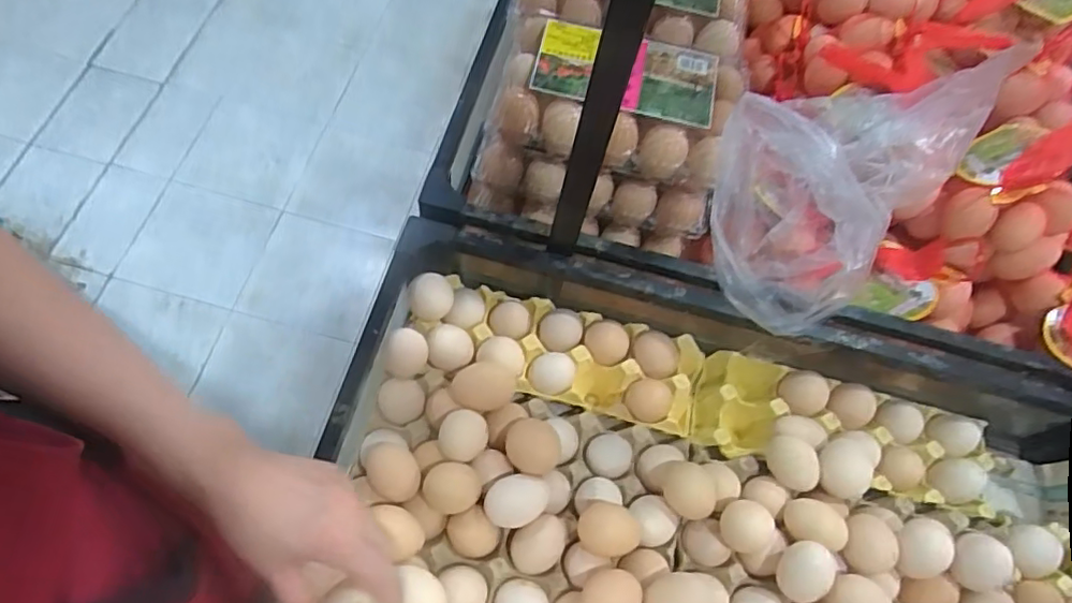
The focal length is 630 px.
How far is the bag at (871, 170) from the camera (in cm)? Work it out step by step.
Endpoints: (1020, 43), (779, 335)
Actual size ≈ 32.6 cm
Apparent size = √((1020 − 779)² + (335 − 43)²) = 379 px
Depth = focal length × actual size / apparent size = 630 × 32.6 / 379 = 54.2 cm
